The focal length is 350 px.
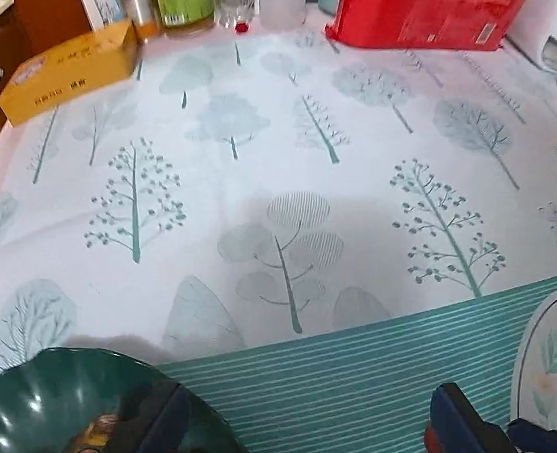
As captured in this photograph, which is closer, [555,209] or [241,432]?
[241,432]

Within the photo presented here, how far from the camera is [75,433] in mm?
158

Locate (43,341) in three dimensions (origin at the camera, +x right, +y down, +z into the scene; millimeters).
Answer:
(-171, 72, 200)

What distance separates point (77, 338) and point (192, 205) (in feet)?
0.41

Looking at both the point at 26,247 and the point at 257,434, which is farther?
the point at 26,247

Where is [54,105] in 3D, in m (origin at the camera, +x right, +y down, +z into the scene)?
(-0.279, -0.165, 0.357)

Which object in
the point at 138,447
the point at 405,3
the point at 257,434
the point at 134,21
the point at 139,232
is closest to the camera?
the point at 138,447

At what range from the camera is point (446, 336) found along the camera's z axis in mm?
195

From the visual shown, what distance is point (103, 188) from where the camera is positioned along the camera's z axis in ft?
0.89

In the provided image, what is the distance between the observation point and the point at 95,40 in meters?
0.36

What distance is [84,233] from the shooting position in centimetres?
24.7

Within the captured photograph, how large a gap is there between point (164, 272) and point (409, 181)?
7.72 inches

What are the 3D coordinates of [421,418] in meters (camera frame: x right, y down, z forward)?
(0.083, 0.108, 0.168)

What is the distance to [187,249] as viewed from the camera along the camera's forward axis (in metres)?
0.23

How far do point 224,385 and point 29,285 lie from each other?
0.589 feet

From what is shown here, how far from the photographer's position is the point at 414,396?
0.18 m

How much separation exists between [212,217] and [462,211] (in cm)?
19.0

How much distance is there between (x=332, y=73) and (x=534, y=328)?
0.31 metres

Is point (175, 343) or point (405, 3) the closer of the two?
point (175, 343)

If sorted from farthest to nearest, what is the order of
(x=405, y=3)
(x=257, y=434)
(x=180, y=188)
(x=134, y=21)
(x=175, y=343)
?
(x=134, y=21)
(x=405, y=3)
(x=180, y=188)
(x=175, y=343)
(x=257, y=434)

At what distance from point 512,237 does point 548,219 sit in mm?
58

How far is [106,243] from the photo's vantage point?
24.1 centimetres

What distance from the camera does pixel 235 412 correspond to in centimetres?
17.5
